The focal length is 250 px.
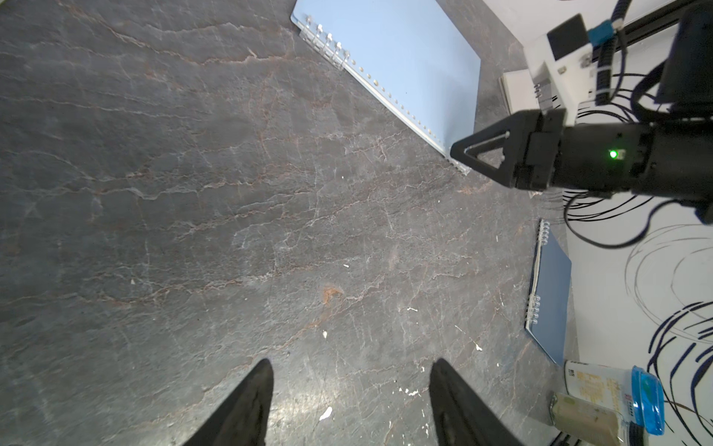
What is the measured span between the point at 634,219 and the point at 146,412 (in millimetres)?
817

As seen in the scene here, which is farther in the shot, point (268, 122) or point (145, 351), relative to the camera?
point (268, 122)

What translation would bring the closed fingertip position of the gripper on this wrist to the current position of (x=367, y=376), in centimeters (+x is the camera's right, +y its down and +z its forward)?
(1.1, 7.0, 11.7)

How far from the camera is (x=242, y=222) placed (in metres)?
0.167

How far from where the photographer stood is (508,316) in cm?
37.2

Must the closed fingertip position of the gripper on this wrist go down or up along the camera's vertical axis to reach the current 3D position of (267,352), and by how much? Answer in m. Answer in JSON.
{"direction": "down", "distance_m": 0.029}

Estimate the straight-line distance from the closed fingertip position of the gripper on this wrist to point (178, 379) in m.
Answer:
0.111

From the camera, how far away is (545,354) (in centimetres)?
43.8

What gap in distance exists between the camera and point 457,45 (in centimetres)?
35.2

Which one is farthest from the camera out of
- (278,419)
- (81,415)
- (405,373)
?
(405,373)

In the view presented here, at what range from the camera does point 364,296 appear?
219 mm

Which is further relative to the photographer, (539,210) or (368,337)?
(539,210)

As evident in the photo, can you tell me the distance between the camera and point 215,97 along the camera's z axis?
164 millimetres

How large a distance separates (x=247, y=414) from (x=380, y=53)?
0.954 feet

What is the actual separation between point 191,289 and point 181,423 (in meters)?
0.068

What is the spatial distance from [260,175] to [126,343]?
0.375ft

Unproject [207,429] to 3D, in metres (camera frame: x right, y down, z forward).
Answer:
(-0.037, 0.048, 0.062)

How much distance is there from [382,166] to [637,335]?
26.66 inches

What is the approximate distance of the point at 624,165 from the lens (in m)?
0.205

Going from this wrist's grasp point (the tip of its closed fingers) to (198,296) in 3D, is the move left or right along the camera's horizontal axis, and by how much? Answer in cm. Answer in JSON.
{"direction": "left", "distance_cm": 9.2}

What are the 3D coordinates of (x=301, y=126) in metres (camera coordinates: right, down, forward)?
(-0.042, -0.074, 0.199)

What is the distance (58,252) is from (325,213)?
0.479 ft

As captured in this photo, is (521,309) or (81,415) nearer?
(81,415)

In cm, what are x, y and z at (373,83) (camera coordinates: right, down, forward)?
(2.0, -13.2, 24.8)

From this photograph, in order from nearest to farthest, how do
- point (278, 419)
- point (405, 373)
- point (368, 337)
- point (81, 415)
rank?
point (81, 415) → point (278, 419) → point (368, 337) → point (405, 373)

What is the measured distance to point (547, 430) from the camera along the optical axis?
0.411 metres

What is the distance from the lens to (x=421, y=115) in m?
0.290
